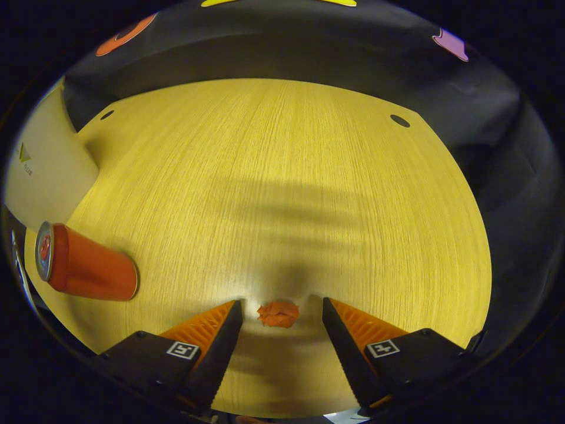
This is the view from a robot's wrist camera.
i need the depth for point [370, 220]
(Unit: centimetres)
19.8 centimetres
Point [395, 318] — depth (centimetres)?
14.2 centimetres
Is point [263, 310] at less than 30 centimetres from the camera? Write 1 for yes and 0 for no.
1
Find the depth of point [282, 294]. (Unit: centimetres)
15.3 centimetres
